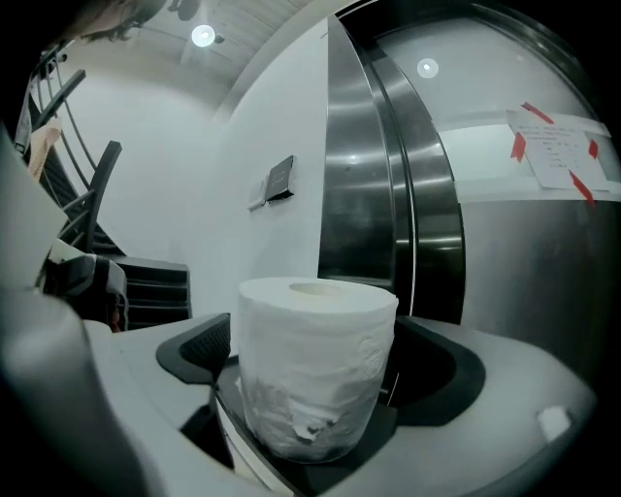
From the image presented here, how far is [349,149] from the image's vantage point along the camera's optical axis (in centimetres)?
14.4

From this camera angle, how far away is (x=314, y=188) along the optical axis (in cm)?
24.2

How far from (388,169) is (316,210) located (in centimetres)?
13.2

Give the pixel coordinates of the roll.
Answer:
[316,364]

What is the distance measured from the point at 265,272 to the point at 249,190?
282mm

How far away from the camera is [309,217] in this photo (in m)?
0.242

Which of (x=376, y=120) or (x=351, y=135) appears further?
(x=351, y=135)

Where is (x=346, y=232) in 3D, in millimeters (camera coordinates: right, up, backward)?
(35, 14, -136)

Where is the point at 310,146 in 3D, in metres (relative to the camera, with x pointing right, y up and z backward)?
(-0.001, 0.209, -0.270)

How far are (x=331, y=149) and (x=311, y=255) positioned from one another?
5.95 inches

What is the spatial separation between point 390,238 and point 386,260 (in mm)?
18

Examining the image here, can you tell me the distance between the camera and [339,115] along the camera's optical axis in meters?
0.162

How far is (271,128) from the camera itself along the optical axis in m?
0.432

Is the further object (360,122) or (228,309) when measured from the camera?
(228,309)

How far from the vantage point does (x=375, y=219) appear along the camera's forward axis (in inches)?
4.65

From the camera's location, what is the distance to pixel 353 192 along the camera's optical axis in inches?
5.34

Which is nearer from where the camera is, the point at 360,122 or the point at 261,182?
the point at 360,122

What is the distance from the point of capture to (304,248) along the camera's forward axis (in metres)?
0.238
